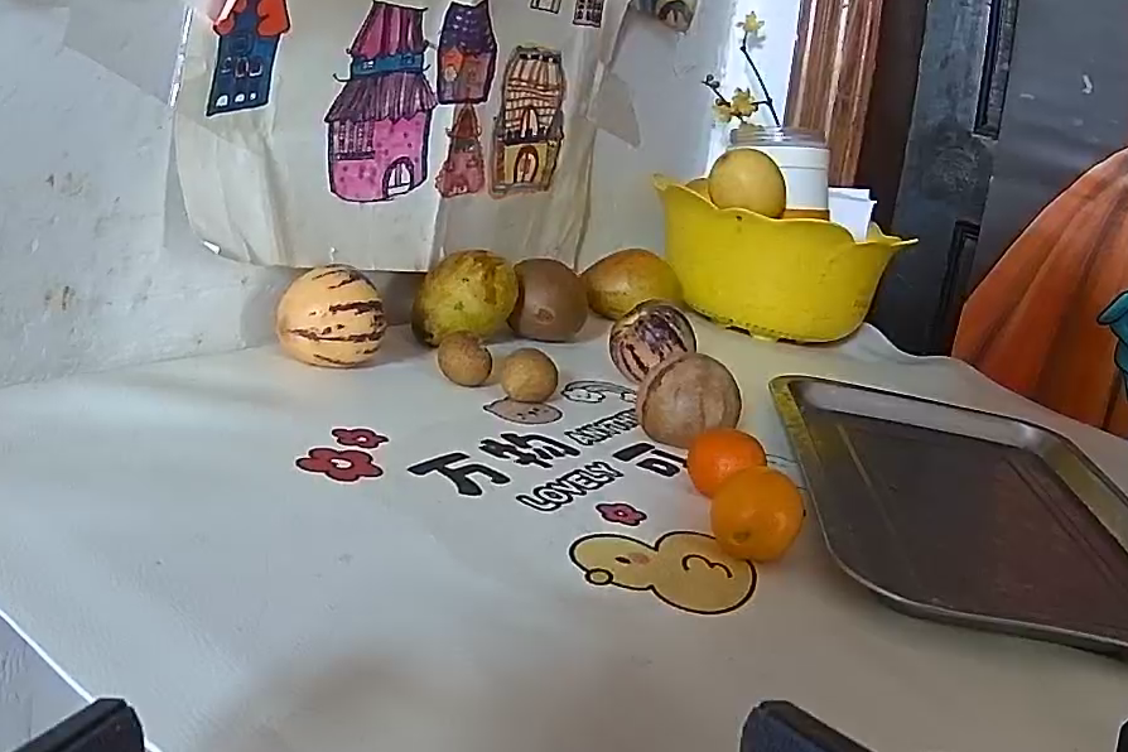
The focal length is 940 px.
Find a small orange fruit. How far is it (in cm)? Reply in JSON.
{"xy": [758, 509], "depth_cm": 31.6}
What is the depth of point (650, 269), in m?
0.655
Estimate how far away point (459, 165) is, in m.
0.544
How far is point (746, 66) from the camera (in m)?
0.758
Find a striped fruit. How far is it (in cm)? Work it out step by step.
Location: (331, 309)
Edge pixels: (276, 316), (384, 316)
Span in the image = 384 − 276 = 108 px
Actual span ≈ 5.2 cm
Depth = focal length × actual span / span in the image = 940 × 5.2 / 108 = 45.3 cm
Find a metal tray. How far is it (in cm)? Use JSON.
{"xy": [962, 514], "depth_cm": 39.9}
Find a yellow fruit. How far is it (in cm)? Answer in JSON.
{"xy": [745, 178], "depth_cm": 61.5}
